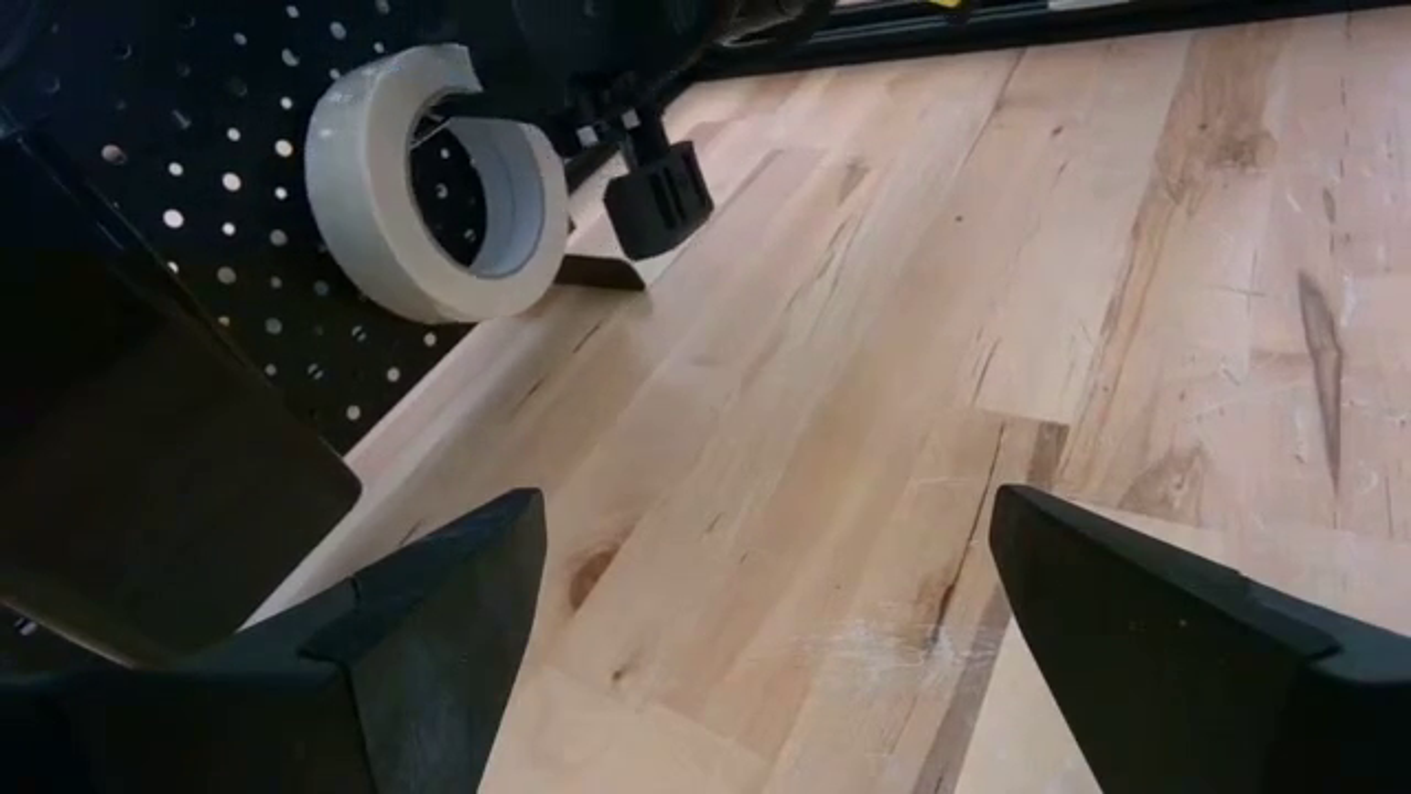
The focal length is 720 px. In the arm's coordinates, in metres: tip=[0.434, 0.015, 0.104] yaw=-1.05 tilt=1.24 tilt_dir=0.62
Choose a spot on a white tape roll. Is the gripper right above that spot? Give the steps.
White tape roll: at (400, 265)
Going straight down, the gripper lands: below the picture
Error right in the picture ≈ -0.142 m
Error up in the picture ≈ 0.177 m
Picture right, in the arm's axes = (cos(yaw), sin(yaw)) = (cos(-1.05), sin(-1.05)) = (0.498, -0.867)
Picture up, in the arm's axes = (-sin(yaw), cos(yaw)) = (0.867, 0.498)
Move = error right × picture right + error up × picture up = -0.142 × (0.498, -0.867) + 0.177 × (0.867, 0.498) = (0.083, 0.211) m
New position = tip + move = (0.434, 0.015) + (0.083, 0.211) = (0.517, 0.226) m
Length of the move = √(0.083² + 0.211²) = 0.227 m
Lined up (within 0.02 m)? 0.227 ≥ 0.02, so no
